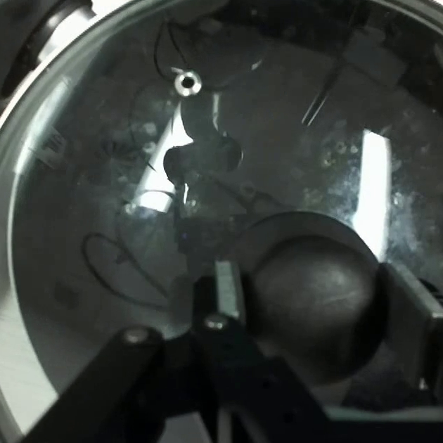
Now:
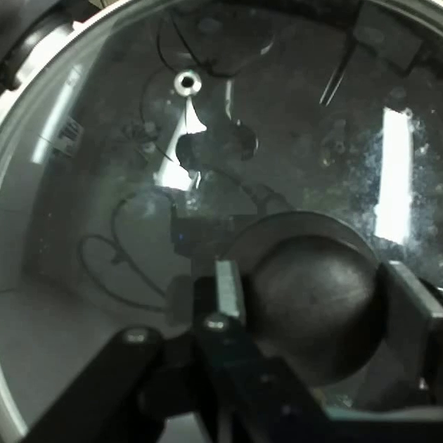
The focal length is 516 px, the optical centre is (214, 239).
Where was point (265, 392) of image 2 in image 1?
on the gripper
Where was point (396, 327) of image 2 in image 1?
on the gripper
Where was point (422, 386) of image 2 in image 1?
on the gripper
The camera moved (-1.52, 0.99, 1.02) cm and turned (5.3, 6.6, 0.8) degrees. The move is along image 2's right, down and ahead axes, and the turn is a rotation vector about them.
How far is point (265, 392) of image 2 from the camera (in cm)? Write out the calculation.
Same point in image 1: it moves with the camera, so can't triangulate
Depth by eye ≈ 9.5 cm
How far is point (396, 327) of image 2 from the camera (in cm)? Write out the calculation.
Same point in image 1: it moves with the camera, so can't triangulate
Depth by eye ≈ 14.9 cm
